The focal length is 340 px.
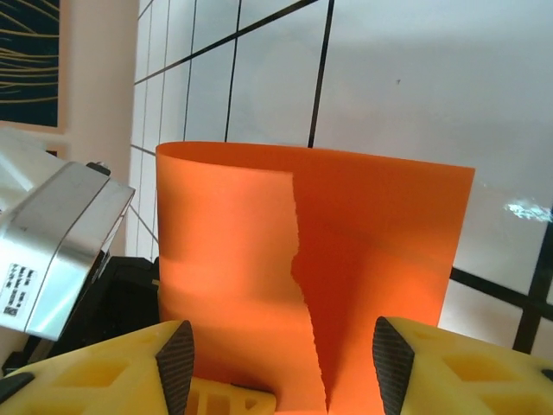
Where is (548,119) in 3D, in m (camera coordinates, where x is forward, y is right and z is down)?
(0.081, 0.065, -0.022)

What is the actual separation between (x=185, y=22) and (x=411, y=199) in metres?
0.312

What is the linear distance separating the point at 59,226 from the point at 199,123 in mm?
211

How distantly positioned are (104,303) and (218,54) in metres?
0.194

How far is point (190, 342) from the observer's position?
3.63 inches

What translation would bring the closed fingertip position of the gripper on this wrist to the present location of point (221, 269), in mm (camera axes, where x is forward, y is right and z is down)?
(18, -20, -15)

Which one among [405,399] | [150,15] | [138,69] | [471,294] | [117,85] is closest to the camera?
[405,399]

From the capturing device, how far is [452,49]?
10.1cm

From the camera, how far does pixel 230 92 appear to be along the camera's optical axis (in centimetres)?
23.8

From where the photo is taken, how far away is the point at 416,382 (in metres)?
0.067

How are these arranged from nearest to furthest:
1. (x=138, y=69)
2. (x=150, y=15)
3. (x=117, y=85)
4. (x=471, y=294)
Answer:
(x=471, y=294)
(x=150, y=15)
(x=138, y=69)
(x=117, y=85)

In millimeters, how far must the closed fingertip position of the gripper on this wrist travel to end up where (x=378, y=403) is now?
57

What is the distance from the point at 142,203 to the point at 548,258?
0.487 meters

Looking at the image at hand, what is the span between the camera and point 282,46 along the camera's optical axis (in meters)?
0.181

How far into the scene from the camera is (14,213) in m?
0.092

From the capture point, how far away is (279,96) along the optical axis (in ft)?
0.600

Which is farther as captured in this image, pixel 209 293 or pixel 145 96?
pixel 145 96

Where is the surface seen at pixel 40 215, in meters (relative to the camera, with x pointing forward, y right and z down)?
(0.095, -0.066, 0.001)

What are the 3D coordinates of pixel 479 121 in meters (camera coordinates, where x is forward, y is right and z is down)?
(0.094, 0.057, -0.025)

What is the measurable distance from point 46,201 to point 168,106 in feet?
1.006

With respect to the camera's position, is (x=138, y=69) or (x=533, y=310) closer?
(x=533, y=310)

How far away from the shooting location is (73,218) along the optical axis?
0.099 m

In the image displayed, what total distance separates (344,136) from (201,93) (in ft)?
0.604

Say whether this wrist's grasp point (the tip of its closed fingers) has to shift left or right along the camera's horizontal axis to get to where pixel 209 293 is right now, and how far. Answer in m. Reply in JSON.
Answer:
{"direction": "left", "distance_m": 0.024}

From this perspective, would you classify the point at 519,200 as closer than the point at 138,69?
Yes

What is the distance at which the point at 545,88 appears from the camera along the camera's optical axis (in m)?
0.082

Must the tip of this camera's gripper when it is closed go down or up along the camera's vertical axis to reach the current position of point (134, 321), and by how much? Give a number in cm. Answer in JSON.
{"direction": "down", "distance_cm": 2.0}
